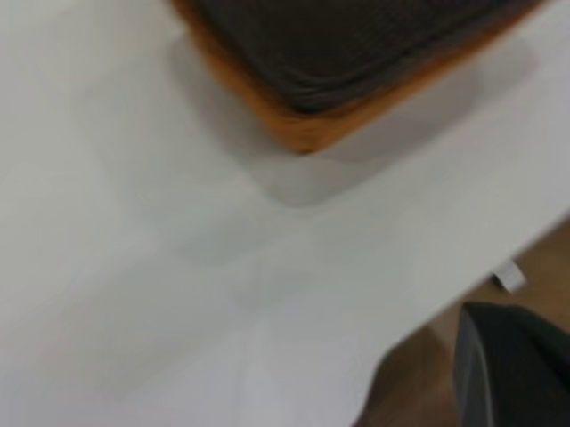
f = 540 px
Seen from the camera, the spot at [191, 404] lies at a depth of 14.0 inches.
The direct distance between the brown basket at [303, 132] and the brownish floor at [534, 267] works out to 49.2 inches.
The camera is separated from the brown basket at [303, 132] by 15.6 inches.
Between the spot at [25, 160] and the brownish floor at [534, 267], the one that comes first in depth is the spot at [25, 160].
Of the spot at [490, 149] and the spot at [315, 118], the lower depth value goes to the spot at [315, 118].
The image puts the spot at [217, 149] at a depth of 17.5 inches.
